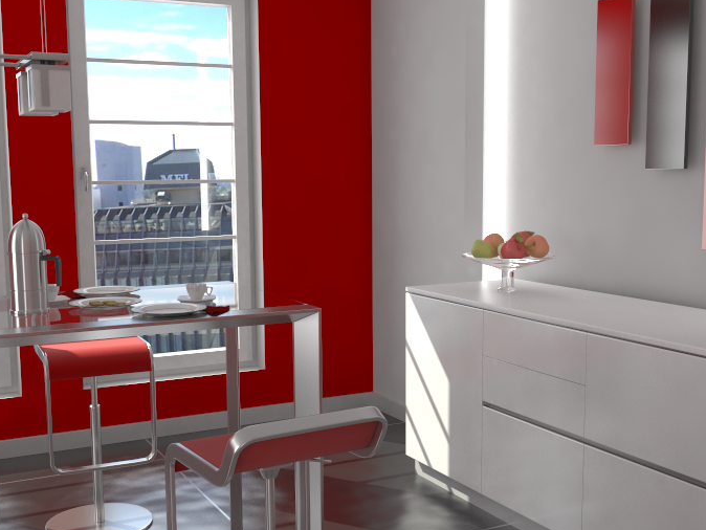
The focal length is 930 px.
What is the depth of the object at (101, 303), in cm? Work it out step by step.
Edges: (68, 303), (141, 301)
Actual size ≈ 21.9 cm
Size in pixels = √((141 − 68)² + (303 − 301)²) = 73 px
Depth = focal length × actual size ÷ size in pixels = 930 × 21.9 ÷ 73 = 279.0 cm
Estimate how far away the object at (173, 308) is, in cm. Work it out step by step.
Edges: (131, 311), (206, 307)
Actual size ≈ 21.6 cm
Size in pixels = √((206 − 131)² + (311 − 307)²) = 75 px
Depth = focal length × actual size ÷ size in pixels = 930 × 21.6 ÷ 75 = 267.8 cm
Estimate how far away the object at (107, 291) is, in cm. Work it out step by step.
Edges: (74, 291), (139, 289)
Actual size ≈ 21.5 cm
Size in pixels = √((139 − 74)² + (291 − 289)²) = 65 px
Depth = focal length × actual size ÷ size in pixels = 930 × 21.5 ÷ 65 = 307.6 cm
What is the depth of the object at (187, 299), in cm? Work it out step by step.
Edges: (177, 298), (216, 297)
Actual size ≈ 12.2 cm
Size in pixels = √((216 − 177)² + (298 − 297)²) = 39 px
Depth = focal length × actual size ÷ size in pixels = 930 × 12.2 ÷ 39 = 290.9 cm
